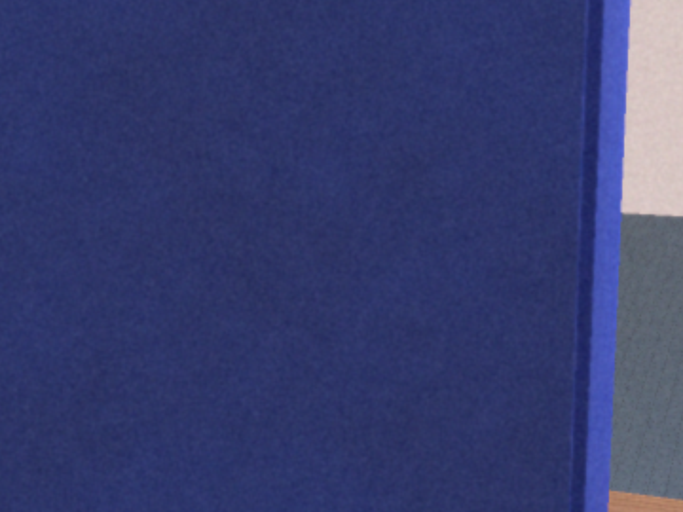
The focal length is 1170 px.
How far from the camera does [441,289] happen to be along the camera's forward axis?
0.274 metres

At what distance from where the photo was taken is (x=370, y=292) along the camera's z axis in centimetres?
27.9

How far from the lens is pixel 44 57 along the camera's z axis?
0.932 ft

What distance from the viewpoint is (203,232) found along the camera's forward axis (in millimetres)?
285

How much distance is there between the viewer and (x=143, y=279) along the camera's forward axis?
0.293 m

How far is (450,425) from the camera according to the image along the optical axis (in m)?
0.283

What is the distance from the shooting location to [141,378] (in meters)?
0.300

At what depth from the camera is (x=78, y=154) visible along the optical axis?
0.946ft

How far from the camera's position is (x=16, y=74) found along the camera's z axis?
0.287 meters
